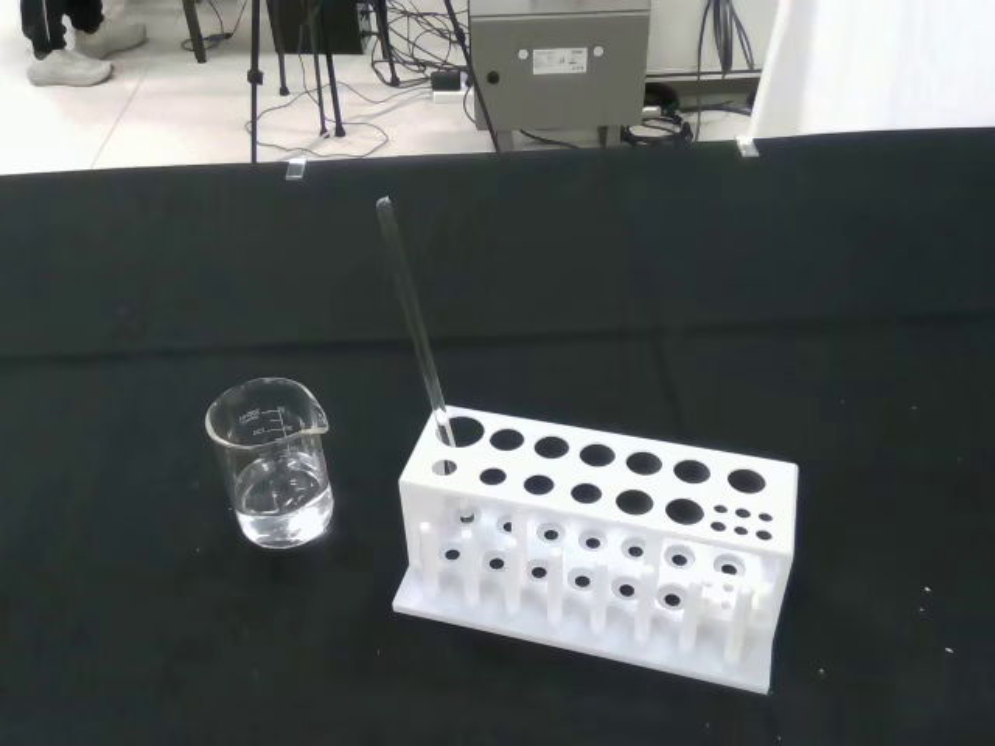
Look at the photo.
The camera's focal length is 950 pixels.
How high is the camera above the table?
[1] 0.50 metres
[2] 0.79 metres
[1]
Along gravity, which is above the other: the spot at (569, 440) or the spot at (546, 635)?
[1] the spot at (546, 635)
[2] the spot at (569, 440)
[2]
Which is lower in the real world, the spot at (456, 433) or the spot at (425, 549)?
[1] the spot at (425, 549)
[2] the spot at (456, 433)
[1]
